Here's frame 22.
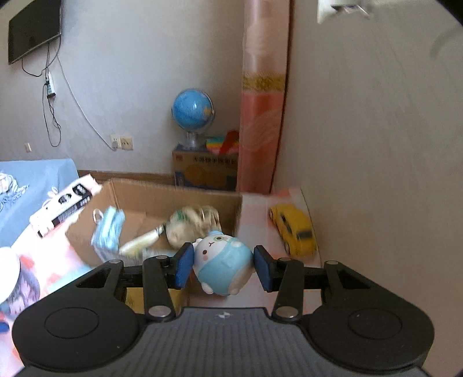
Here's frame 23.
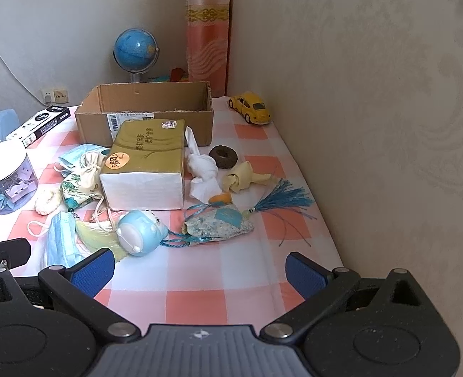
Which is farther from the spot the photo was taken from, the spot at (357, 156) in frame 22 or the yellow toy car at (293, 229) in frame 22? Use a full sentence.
Comparing the yellow toy car at (293, 229) in frame 22 and the spot at (357, 156) in frame 22, the more distant object is the yellow toy car at (293, 229) in frame 22.
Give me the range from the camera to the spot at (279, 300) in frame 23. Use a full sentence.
From the look of it, the spot at (279, 300) in frame 23 is 239 mm from the camera.
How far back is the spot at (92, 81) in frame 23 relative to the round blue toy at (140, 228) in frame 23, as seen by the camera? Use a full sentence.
The difference in camera distance, the spot at (92, 81) in frame 23 minus the round blue toy at (140, 228) in frame 23, is 967 mm.
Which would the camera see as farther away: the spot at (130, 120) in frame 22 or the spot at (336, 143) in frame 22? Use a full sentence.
Out of the spot at (130, 120) in frame 22 and the spot at (336, 143) in frame 22, the one further from the camera is the spot at (130, 120) in frame 22.
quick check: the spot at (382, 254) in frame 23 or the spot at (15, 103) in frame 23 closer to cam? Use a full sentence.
Between the spot at (382, 254) in frame 23 and the spot at (15, 103) in frame 23, the one more in the foreground is the spot at (382, 254) in frame 23.
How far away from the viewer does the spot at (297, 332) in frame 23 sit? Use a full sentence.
The spot at (297, 332) in frame 23 is at a depth of 56 mm.
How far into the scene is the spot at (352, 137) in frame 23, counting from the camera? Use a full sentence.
From the look of it, the spot at (352, 137) in frame 23 is 279 mm from the camera.
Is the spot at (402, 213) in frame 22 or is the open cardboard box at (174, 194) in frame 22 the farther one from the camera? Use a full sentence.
Of the two, the spot at (402, 213) in frame 22 and the open cardboard box at (174, 194) in frame 22, the farther is the open cardboard box at (174, 194) in frame 22.
